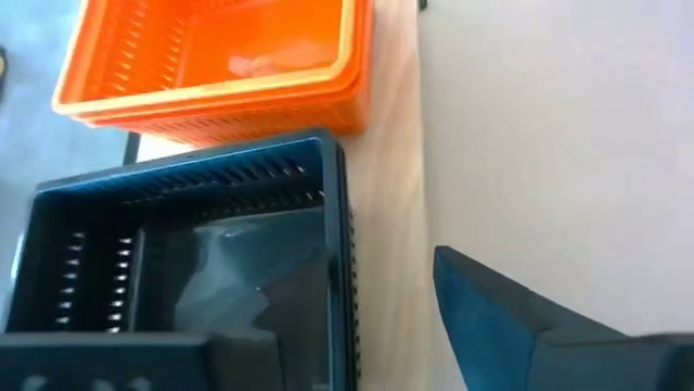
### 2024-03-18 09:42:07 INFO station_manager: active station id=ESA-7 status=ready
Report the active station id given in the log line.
The active station id is ESA-7.

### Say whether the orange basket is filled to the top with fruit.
No, there is no fruit in the orange basket.

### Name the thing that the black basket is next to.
The black basket is next to the orange basket.

### Which is the closer of the two, pixel (x=169, y=33) or pixel (x=671, y=67)?
pixel (x=671, y=67)

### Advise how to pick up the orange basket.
Grip it by the rim and lift gently.

### What is the true 3D distance from the black basket at pixel (x=184, y=261) to pixel (x=169, y=33), in cm?
around 15.4 cm

